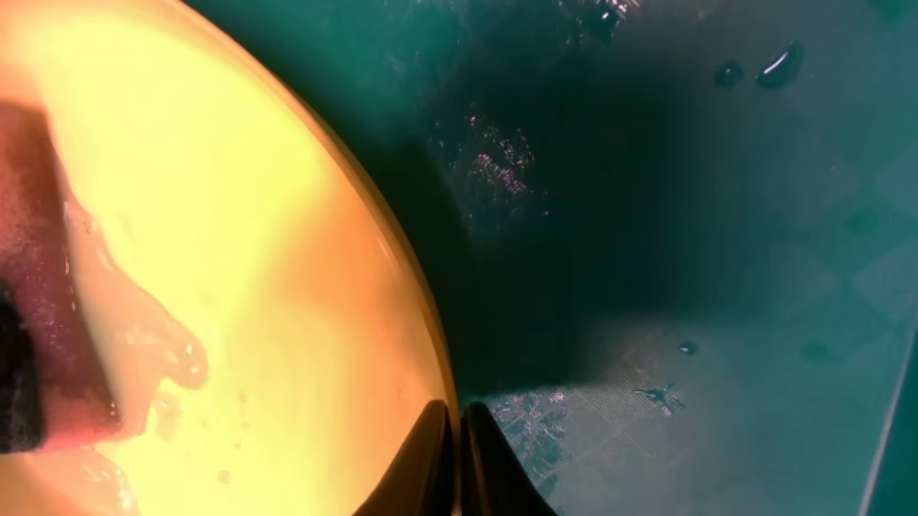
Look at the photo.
### What is the depth gap between the gripper fingertips and the plate located at 215,215, along the approach direction only (cm)? No need to be exact.
3

### What is the depth gap between the gripper fingertips and the sponge located at 38,287, along the approach direction only (cm)? No need to be exact.
4

### Teleop check: in the wrist view, should I jog up or down to line up with the plate located at 215,215, and how far (cm)? No need to be exact. Positive means up.
4

### Quick one: in the hand's frame, is the sponge located at 38,287 up or down from the tool line, and how far (cm)? No need to be exact. Positive means up.
1

### Is it a move to the right to line the TCP up with the plate located at 215,215? Answer yes or no.
No

### Should the jaws be shifted right to match up with the sponge located at 38,287? Answer yes or no.
No

